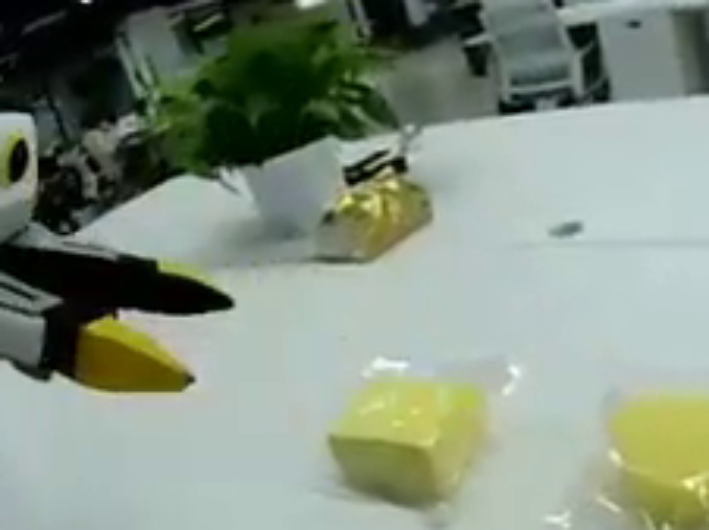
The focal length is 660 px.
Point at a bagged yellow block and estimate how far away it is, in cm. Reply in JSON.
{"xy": [406, 443], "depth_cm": 38.8}
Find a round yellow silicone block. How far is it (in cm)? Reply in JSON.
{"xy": [679, 440], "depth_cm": 31.5}
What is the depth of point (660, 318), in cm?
49.1
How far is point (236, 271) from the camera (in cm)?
94.8
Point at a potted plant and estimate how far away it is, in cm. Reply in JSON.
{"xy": [268, 114], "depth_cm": 89.2}
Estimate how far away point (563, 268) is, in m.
0.621
